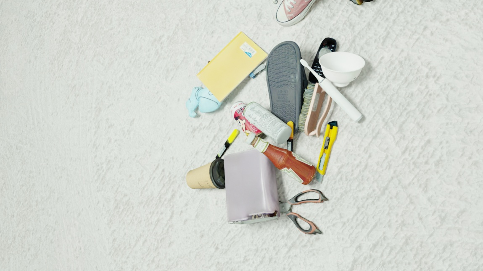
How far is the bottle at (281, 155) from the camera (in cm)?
103.7
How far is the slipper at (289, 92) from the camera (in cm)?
109.9
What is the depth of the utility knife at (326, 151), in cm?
104.9
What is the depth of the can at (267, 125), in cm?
107.8
